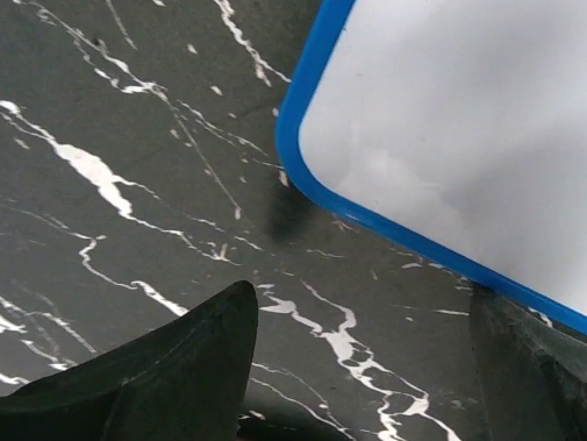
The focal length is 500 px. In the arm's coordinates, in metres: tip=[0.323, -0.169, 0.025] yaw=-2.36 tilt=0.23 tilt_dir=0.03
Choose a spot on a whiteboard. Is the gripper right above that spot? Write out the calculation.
Whiteboard: pixel (574, 113)
Where the gripper would land: (364, 277)
Offset right in the image ≈ 0.046 m
Offset up in the image ≈ 0.061 m
Image right, in the arm's axes = (cos(yaw), sin(yaw)) = (cos(-2.36), sin(-2.36)) = (-0.710, -0.704)
Image up, in the arm's axes = (-sin(yaw), cos(yaw)) = (0.704, -0.710)
Move = offset right * image right + offset up * image up = 0.046 * (-0.710, -0.704) + 0.061 * (0.704, -0.710) = (0.010, -0.076) m
Target = tip + move = (0.323, -0.169) + (0.010, -0.076) = (0.333, -0.245) m
Length of the move = sqrt(0.010^2 + (-0.076)^2) = 0.077 m
Lined up (within 0.02 m)? 0.077 >= 0.02, so no
